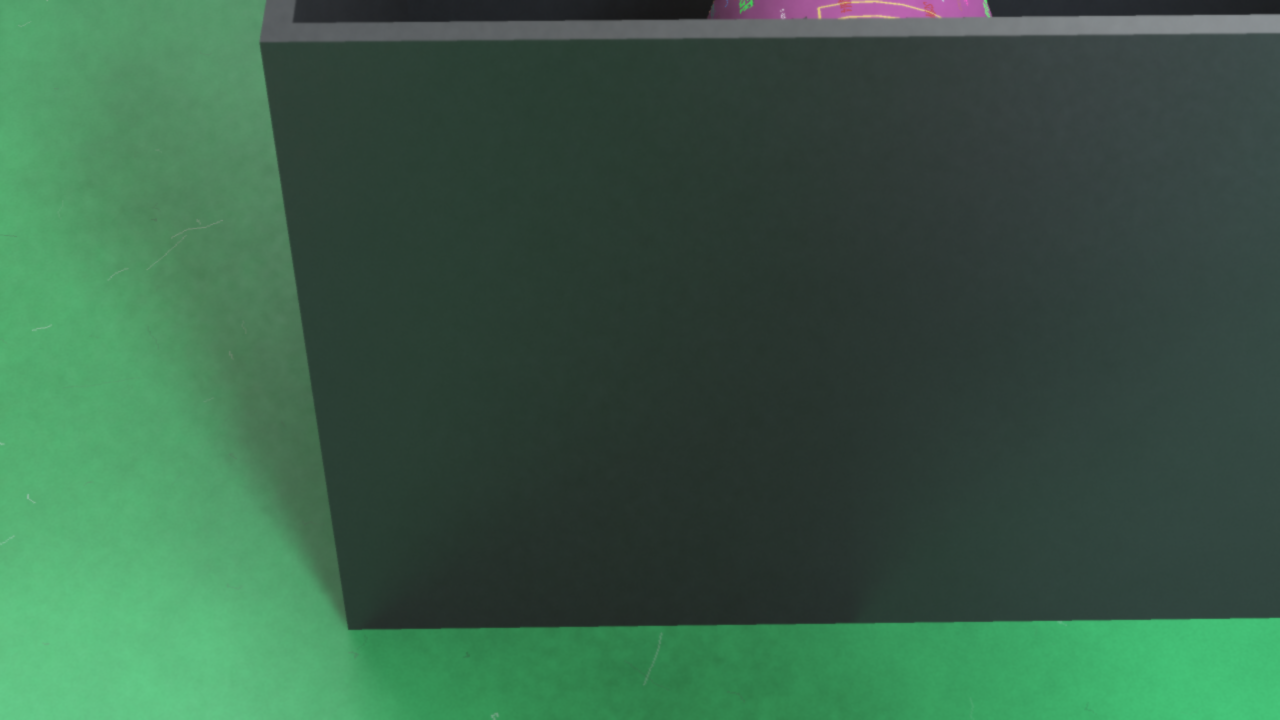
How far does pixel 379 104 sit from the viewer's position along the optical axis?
1.316 ft

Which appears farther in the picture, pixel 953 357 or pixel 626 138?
pixel 953 357

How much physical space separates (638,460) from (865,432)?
48mm

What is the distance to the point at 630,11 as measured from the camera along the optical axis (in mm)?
628

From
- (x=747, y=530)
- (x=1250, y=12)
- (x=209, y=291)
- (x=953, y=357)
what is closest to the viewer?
(x=953, y=357)

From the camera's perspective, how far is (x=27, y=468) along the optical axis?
54.7cm

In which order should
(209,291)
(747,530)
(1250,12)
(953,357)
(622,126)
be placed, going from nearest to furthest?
(622,126) < (953,357) < (747,530) < (209,291) < (1250,12)

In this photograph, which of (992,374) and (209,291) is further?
(209,291)

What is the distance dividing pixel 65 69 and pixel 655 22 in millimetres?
313

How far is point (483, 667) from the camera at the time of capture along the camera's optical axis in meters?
0.506

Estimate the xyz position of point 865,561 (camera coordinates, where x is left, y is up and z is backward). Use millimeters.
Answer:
(-50, -45, -498)

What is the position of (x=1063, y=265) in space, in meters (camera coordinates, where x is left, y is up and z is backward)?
(-0.082, 0.018, -0.433)

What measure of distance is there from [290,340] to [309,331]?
13.7cm

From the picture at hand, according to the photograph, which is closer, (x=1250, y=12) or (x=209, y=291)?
(x=209, y=291)

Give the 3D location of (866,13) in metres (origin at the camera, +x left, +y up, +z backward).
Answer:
(-0.052, 0.080, -0.511)

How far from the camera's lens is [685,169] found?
41.3 centimetres

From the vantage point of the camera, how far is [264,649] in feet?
1.670

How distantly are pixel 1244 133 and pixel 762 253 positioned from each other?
92 millimetres

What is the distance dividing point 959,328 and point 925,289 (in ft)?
0.044

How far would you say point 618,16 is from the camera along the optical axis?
24.79 inches

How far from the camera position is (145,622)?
0.514 metres

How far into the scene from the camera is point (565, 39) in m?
0.391

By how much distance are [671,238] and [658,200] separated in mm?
10
